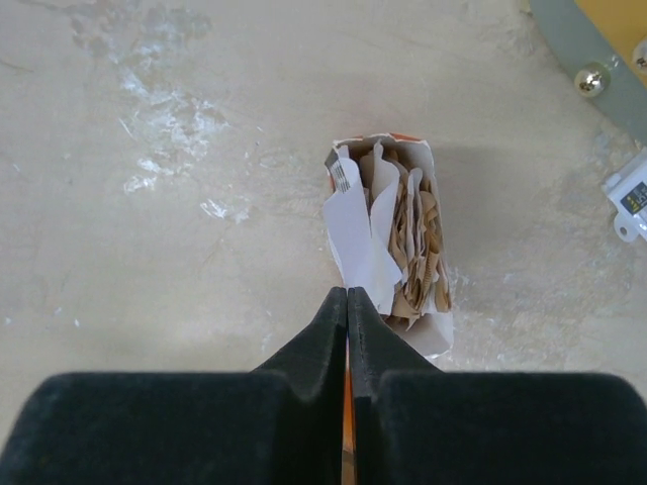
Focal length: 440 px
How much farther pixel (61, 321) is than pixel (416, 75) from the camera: 0.07 metres.
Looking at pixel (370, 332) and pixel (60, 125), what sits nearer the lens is pixel (370, 332).
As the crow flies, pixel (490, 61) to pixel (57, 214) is 0.42 metres.
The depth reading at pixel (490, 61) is 0.36 metres.
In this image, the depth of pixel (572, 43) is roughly 0.31 metres.
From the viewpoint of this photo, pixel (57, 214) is 0.43 metres away.
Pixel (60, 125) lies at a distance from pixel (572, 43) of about 0.44 metres.
